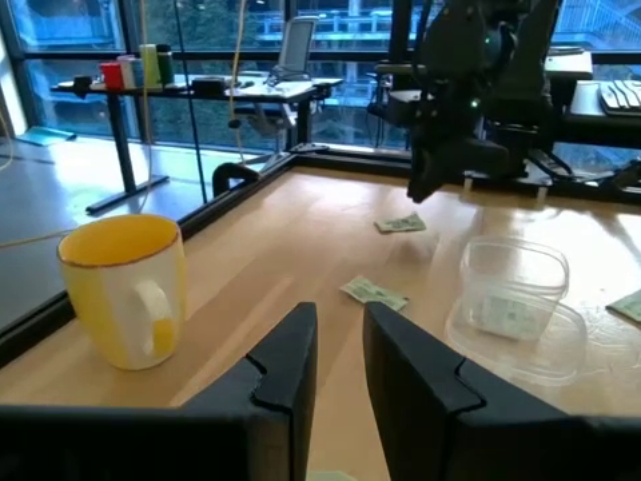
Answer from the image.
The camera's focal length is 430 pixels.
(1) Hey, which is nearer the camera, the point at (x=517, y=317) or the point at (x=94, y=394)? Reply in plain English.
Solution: In the depth comparison of the point at (x=517, y=317) and the point at (x=94, y=394), the closer one is the point at (x=94, y=394).
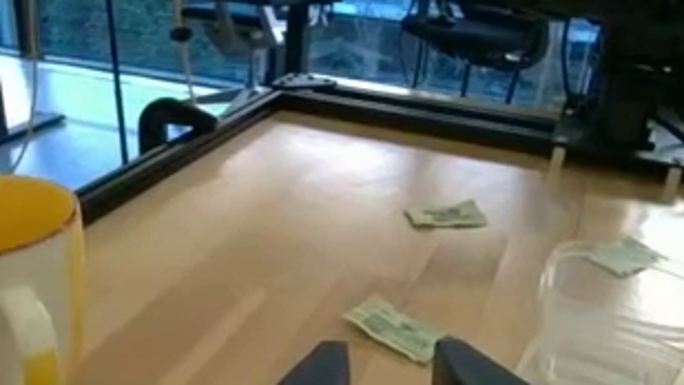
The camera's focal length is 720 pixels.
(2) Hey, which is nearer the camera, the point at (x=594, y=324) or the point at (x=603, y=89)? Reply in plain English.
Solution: In the depth comparison of the point at (x=594, y=324) and the point at (x=603, y=89), the closer one is the point at (x=594, y=324).
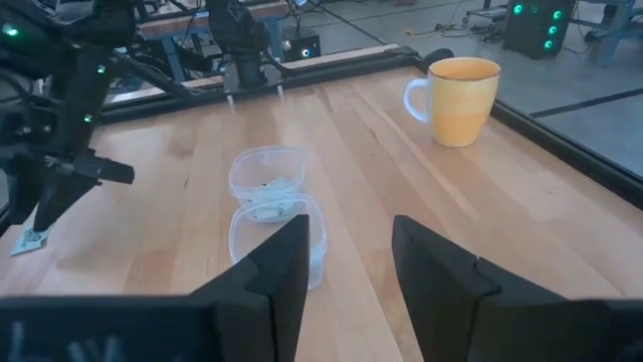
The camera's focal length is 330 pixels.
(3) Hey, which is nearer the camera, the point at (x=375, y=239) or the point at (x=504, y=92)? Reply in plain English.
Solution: In the depth comparison of the point at (x=375, y=239) and the point at (x=504, y=92), the closer one is the point at (x=375, y=239).
